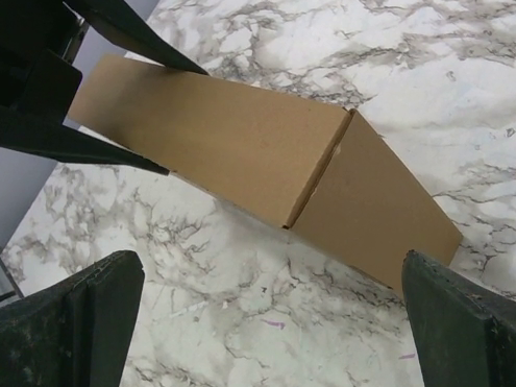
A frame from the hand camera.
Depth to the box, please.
around 20.8 cm
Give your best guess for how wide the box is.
around 5.9 cm
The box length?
around 29.9 cm
